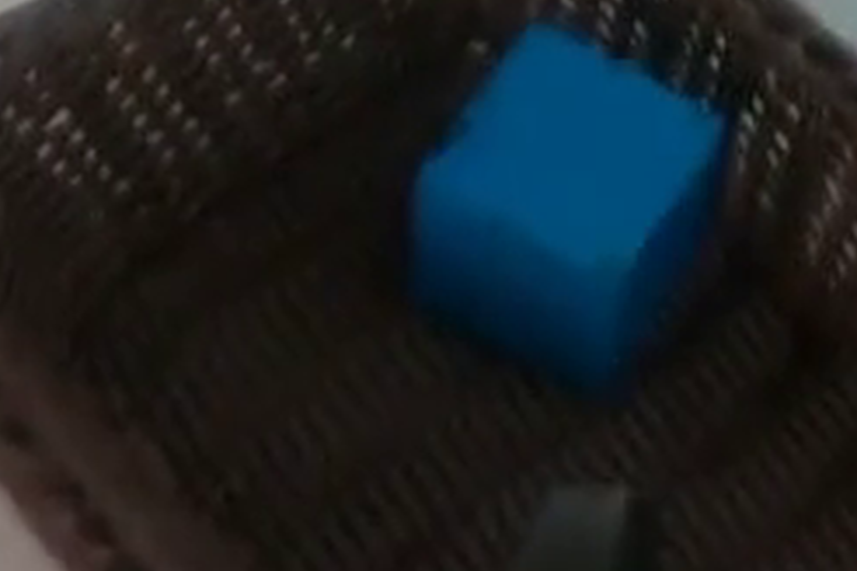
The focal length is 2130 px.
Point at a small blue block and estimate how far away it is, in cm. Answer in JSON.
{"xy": [562, 210], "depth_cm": 44.4}
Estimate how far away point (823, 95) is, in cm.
46.7
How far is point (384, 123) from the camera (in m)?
0.520
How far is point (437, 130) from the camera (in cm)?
51.9
